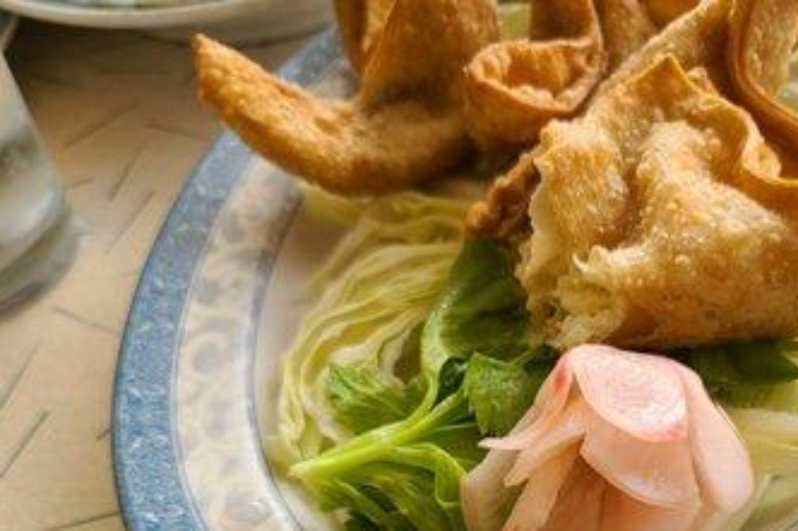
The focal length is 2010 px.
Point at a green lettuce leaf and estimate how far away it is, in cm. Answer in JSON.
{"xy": [431, 433], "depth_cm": 38.7}
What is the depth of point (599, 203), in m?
0.381
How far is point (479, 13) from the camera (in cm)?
43.5
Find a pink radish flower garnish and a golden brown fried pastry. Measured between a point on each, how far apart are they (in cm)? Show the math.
Pink radish flower garnish: pixel (606, 467), depth ≈ 34.9 cm
Golden brown fried pastry: pixel (736, 224), depth ≈ 36.6 cm
Difference in the image plane ≈ 5.0 cm
Depth difference = 36.6 - 34.9 = 1.7 cm
Straight-line distance = √(difference in the image plane² + depth difference²) = √(5.0² + 1.7²) = 5.3 cm
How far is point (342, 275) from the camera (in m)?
0.441
